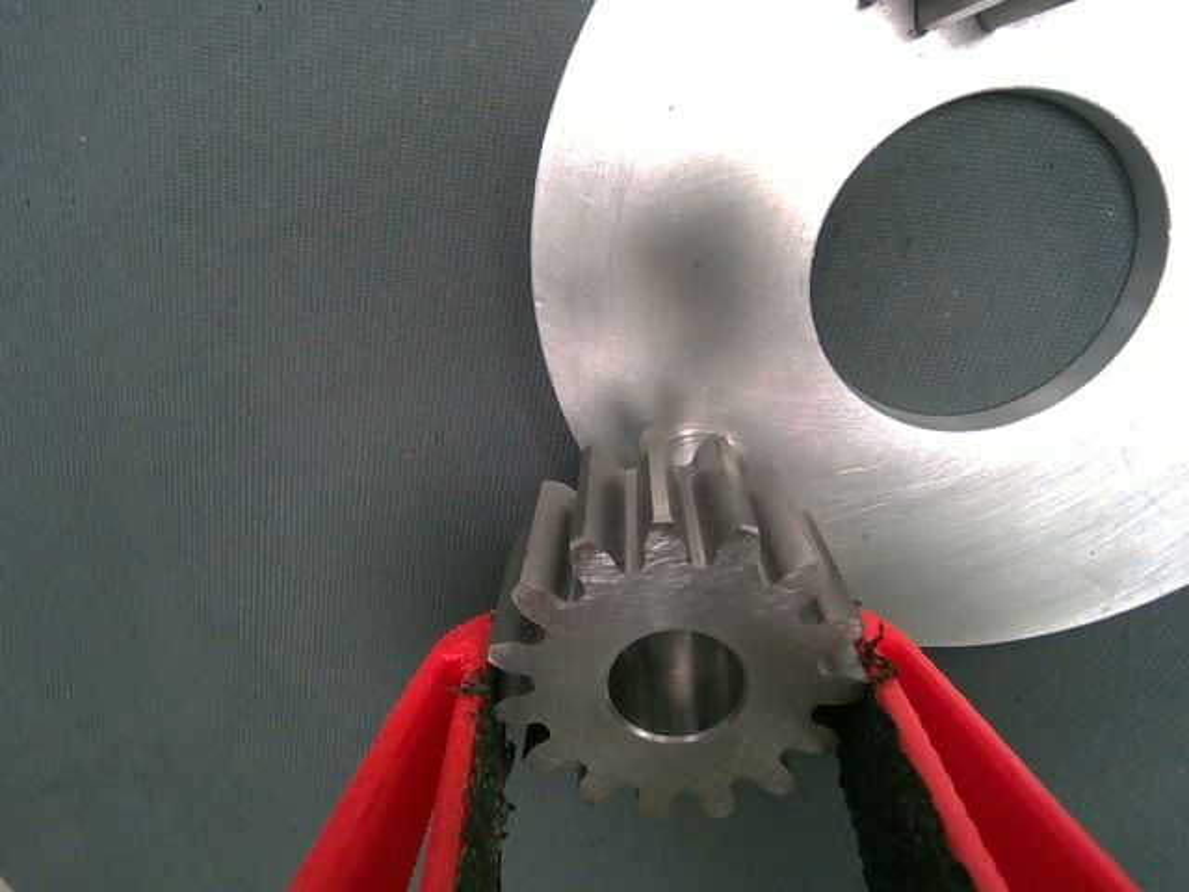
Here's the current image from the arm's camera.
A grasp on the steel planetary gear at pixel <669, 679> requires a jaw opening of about 0.039 meters.
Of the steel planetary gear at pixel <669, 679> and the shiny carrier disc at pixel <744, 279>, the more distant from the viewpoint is the shiny carrier disc.
